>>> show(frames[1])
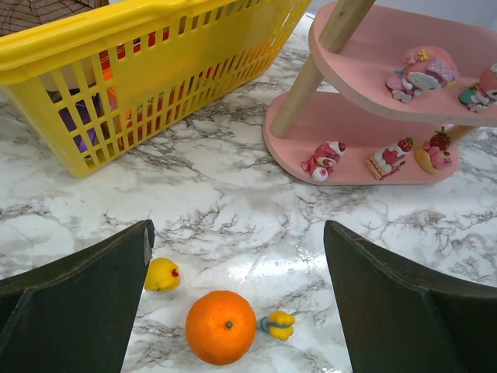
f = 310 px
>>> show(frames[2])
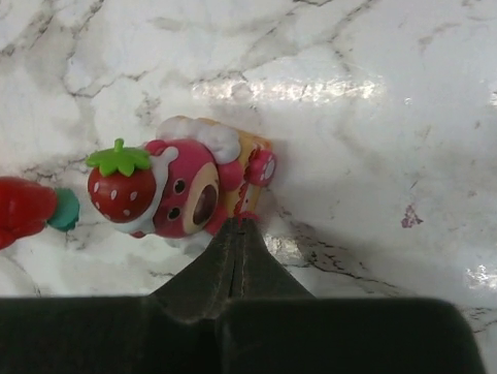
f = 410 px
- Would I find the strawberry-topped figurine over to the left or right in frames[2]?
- Left.
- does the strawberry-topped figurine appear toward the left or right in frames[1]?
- Right.
